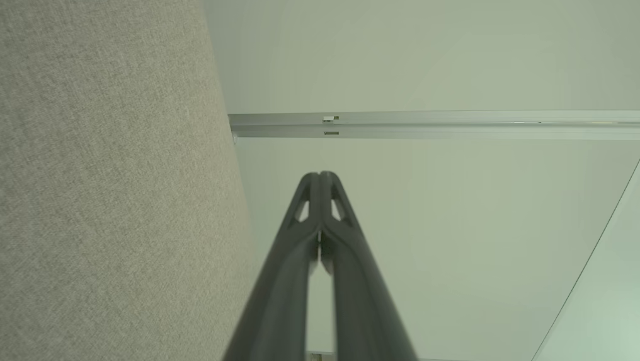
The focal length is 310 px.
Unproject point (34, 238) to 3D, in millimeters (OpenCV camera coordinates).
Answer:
(-134, 27, 139)

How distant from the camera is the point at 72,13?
151mm

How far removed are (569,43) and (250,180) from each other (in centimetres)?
74.5

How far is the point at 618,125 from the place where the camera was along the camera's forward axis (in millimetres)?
660

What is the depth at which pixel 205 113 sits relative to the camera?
0.318m

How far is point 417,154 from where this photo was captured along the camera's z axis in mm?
736

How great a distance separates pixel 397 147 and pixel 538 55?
328 millimetres

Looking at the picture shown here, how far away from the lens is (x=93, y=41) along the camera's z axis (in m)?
0.167

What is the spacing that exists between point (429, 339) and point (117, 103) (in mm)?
1189

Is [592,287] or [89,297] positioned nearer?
[89,297]

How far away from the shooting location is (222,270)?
361mm

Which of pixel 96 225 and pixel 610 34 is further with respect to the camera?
pixel 610 34

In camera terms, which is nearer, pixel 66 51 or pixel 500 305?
pixel 66 51

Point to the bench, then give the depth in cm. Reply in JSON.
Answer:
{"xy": [65, 168], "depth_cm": 15.3}

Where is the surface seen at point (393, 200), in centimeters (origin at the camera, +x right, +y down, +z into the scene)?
(19.0, 5.1, 80.1)

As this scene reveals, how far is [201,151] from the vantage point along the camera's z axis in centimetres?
30.7

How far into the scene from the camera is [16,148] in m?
0.128

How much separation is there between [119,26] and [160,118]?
70 mm
